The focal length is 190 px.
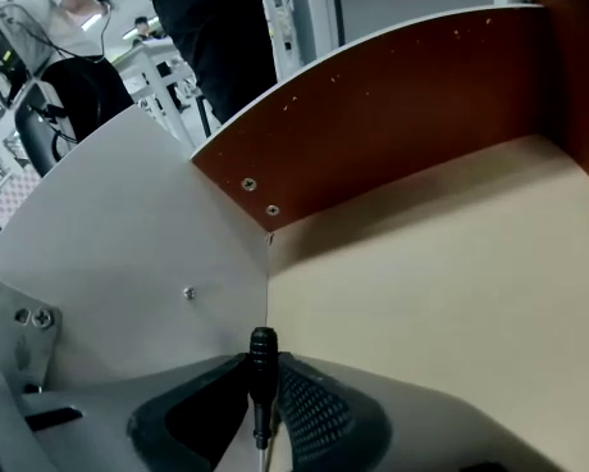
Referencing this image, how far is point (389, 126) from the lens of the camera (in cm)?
11.4

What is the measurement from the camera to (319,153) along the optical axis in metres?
0.129

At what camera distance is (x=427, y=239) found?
102mm

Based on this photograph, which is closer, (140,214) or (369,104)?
(140,214)

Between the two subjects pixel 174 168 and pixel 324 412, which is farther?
pixel 174 168

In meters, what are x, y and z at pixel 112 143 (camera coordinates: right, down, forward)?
(-0.099, -0.056, 0.077)

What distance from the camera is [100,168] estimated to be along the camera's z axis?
0.068m

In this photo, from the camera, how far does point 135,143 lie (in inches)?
3.57

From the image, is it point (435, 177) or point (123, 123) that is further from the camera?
point (435, 177)

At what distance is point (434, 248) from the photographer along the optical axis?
9.6 cm

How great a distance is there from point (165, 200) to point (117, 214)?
3.1 centimetres

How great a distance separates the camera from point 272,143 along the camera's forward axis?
124 mm

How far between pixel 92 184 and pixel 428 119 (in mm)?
193

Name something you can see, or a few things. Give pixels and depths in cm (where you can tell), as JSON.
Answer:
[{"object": "drawer", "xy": [459, 273]}, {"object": "screwdriver", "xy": [263, 395], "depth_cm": 9.1}]

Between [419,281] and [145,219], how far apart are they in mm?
144

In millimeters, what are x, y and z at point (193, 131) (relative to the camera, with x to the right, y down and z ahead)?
(-874, -970, 1522)

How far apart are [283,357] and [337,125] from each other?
0.464 ft

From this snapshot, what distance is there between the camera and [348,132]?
119 mm
